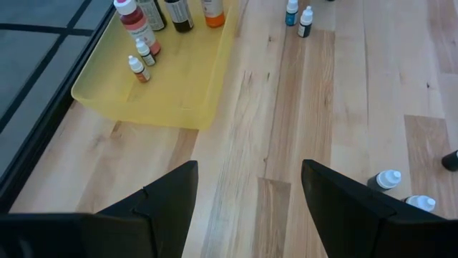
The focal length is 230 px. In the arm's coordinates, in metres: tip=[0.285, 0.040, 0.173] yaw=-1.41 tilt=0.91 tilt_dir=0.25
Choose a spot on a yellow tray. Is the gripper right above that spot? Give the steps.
Yellow tray: pixel (175, 90)
Where the gripper would land: (258, 231)
Offset right in the image ≈ -0.115 m
Offset up in the image ≈ 0.203 m
Image right, in the arm's axes = (cos(yaw), sin(yaw)) = (cos(-1.41), sin(-1.41)) = (0.160, -0.987)
Image up, in the arm's axes = (-sin(yaw), cos(yaw)) = (0.987, 0.160)
Move = offset right × image right + offset up × image up = -0.115 × (0.160, -0.987) + 0.203 × (0.987, 0.160) = (0.182, 0.146) m
Target = tip + move = (0.285, 0.040) + (0.182, 0.146) = (0.467, 0.186) m
Length of the move = √(0.182² + 0.146²) = 0.233 m
Lined up (within 0.02 m)? 0.233 ≥ 0.02, so no
